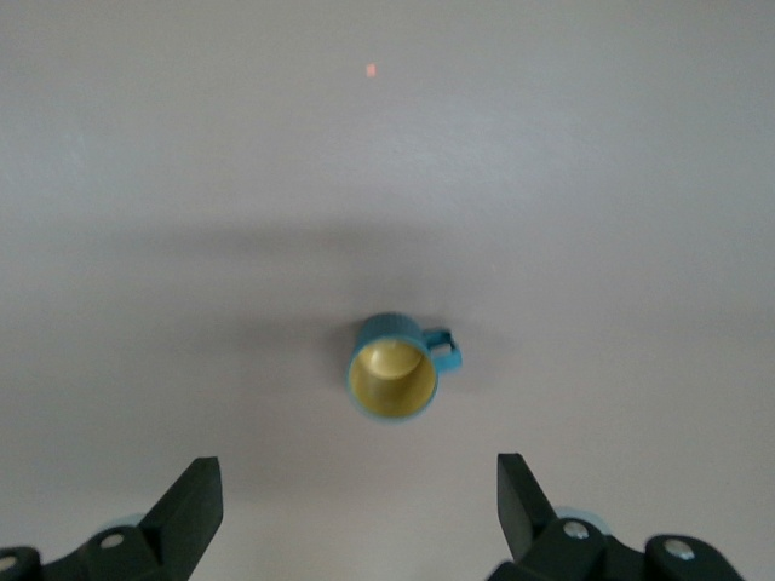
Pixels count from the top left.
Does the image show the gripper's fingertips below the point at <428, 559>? No
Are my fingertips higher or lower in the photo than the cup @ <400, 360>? Lower
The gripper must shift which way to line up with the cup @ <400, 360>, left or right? Right
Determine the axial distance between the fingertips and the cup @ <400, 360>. About 338 mm
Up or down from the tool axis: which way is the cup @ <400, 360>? Down
